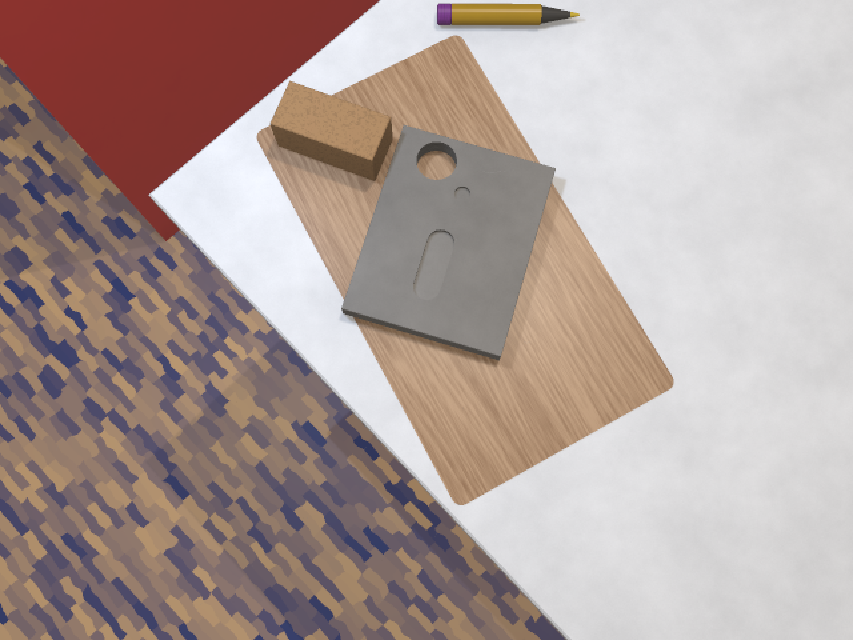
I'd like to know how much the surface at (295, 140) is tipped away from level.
90 degrees.
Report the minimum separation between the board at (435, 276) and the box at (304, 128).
0.8 centimetres.
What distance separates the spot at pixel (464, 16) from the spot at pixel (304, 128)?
18.2 centimetres.
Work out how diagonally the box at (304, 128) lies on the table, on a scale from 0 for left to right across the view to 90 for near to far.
21 degrees.
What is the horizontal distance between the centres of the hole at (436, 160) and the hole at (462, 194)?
3.7 centimetres.
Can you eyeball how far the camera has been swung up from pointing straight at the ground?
13 degrees.
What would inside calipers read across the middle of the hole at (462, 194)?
1.4 centimetres.
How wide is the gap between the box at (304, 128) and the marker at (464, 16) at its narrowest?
11.5 centimetres.
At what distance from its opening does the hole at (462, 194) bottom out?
0.3 centimetres.
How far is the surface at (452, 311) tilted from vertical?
90 degrees.
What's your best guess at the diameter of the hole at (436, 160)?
3.4 centimetres.
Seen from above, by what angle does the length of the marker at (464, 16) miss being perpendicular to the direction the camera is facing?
0 degrees.
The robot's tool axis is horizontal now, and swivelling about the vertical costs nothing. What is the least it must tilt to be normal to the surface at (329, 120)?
90 degrees.
